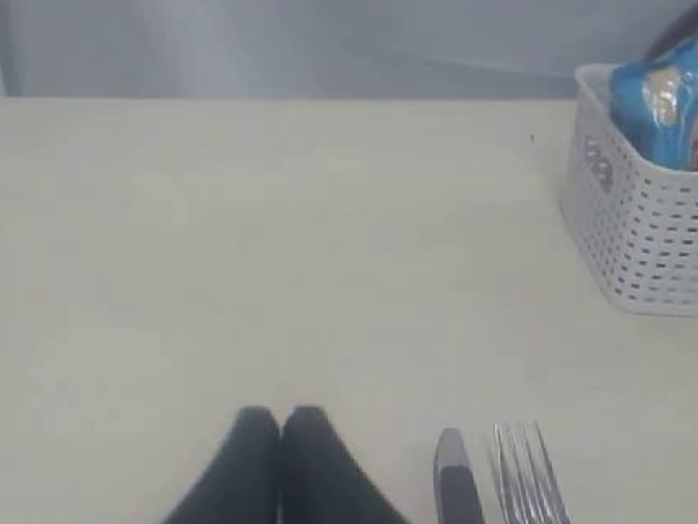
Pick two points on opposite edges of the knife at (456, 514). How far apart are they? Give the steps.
Actual size ≈ 1.7 cm
Endpoints: (438, 518), (481, 509)
Size in pixels = √((481 − 438)² + (518 − 509)²) = 44 px
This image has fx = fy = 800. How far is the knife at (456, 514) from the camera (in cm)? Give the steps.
Depth = focal length × actual size ÷ size in pixels = 800 × 1.7 ÷ 44 = 30.9 cm
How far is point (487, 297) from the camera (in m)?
0.454
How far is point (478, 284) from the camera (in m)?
0.464
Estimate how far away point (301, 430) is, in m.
0.109
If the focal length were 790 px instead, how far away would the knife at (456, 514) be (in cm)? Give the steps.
Depth = focal length × actual size ÷ size in pixels = 790 × 1.7 ÷ 44 = 30.5 cm
